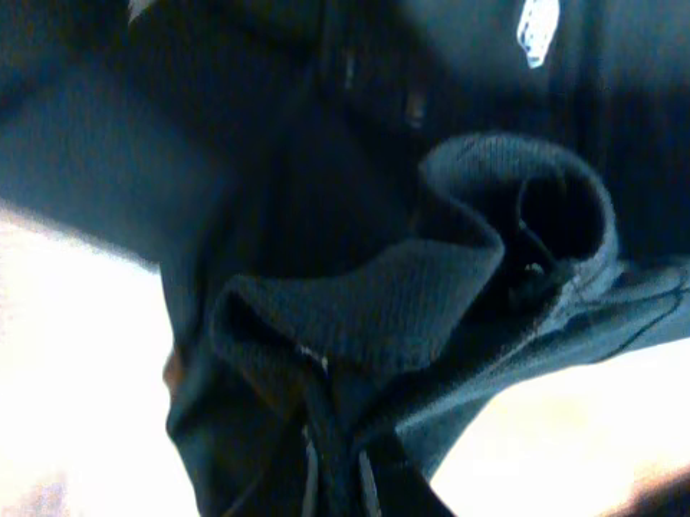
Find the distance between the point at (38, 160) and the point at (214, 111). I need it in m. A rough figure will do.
Around 0.06 metres.

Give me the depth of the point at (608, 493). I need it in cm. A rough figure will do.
Estimated at 35 centimetres.

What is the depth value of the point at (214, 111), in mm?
Maybe 177 millimetres.

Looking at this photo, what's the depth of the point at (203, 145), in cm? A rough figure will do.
It's about 18 centimetres away.

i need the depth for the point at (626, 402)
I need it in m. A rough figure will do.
It's about 0.33 metres away.

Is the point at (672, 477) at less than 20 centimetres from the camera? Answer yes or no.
no

